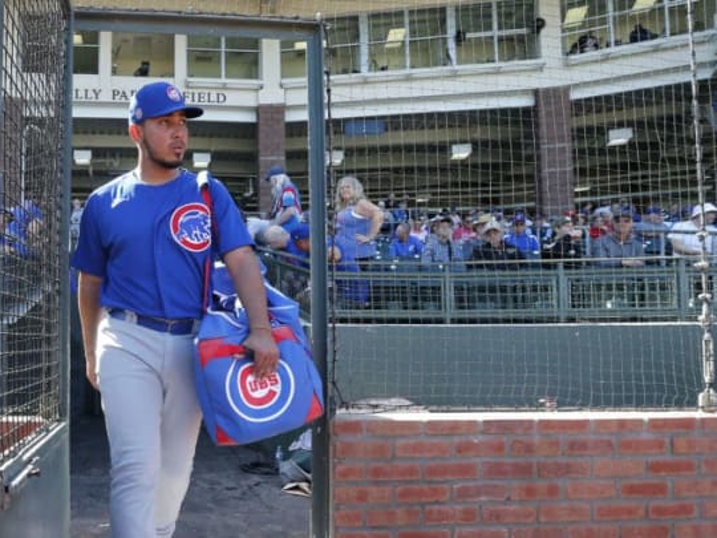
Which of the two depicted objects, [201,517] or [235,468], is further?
[235,468]

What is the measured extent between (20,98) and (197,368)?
1.15 m

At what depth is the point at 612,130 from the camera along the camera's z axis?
7.08 m

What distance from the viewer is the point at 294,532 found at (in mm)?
4646

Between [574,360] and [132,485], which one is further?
[574,360]

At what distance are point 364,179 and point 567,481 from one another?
85.4 inches

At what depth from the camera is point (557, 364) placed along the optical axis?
803cm

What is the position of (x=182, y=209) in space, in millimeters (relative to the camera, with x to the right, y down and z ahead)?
(-689, -234, 3030)

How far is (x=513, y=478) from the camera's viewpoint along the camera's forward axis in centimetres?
376

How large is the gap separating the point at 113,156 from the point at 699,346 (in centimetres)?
1539

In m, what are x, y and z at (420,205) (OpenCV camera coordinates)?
(0.45, -0.47, 5.75)

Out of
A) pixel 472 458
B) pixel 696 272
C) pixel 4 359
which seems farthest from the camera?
pixel 696 272

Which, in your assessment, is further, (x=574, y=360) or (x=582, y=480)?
(x=574, y=360)

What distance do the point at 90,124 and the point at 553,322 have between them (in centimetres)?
1503

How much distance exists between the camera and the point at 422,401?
26.0ft

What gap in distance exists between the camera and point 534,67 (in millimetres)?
12137

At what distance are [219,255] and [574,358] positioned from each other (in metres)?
5.77

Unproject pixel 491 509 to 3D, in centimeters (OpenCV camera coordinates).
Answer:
(63, 113, 373)

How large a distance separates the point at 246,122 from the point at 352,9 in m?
11.9

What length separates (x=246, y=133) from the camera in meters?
20.8

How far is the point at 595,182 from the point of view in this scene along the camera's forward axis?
701 cm

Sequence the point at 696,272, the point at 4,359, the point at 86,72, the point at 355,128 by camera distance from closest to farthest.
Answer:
the point at 4,359, the point at 355,128, the point at 696,272, the point at 86,72

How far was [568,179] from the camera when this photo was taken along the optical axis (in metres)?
6.59
